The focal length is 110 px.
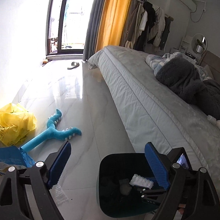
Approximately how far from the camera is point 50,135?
0.59 meters

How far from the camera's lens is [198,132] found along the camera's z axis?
260 millimetres

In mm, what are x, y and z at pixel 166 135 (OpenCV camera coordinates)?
(186, 80, 315)

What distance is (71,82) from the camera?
1.14m

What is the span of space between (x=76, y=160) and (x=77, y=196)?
0.21 m

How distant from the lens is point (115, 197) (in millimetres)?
410

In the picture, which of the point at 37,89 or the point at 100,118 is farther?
the point at 37,89

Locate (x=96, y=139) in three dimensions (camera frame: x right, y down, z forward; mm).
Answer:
(-89, 190, 692)

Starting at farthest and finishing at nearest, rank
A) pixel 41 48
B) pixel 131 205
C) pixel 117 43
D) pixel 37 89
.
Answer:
pixel 117 43, pixel 41 48, pixel 37 89, pixel 131 205

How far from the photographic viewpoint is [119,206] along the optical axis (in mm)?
377

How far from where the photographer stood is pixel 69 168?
1.666 feet

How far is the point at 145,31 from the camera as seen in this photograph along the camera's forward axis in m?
1.38

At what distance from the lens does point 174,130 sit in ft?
0.97

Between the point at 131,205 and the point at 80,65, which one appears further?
the point at 80,65

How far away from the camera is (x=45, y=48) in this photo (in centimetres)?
151.1

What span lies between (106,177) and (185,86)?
0.58 m

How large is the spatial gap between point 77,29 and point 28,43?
1.13m

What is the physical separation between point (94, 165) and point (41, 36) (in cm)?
188.7

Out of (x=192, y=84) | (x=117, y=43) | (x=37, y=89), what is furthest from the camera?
(x=117, y=43)

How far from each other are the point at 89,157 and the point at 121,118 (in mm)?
298

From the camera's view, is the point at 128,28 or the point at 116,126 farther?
the point at 128,28

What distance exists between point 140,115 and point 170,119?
139 millimetres

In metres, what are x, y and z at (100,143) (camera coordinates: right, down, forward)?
(-0.061, 0.213, 0.676)
